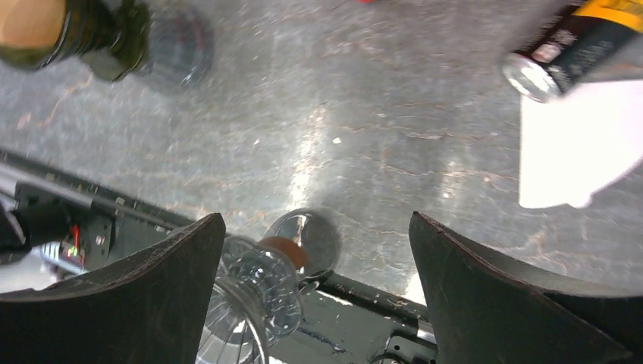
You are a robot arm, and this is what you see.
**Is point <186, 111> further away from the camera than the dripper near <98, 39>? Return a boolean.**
True

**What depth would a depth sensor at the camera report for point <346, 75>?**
13.8 in.

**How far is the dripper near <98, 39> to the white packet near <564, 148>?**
17.1 in.

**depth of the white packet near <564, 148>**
11.8 in.

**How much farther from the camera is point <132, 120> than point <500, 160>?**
4.9 in.

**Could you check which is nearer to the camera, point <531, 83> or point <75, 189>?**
Point <531, 83>.

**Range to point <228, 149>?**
15.9 in.

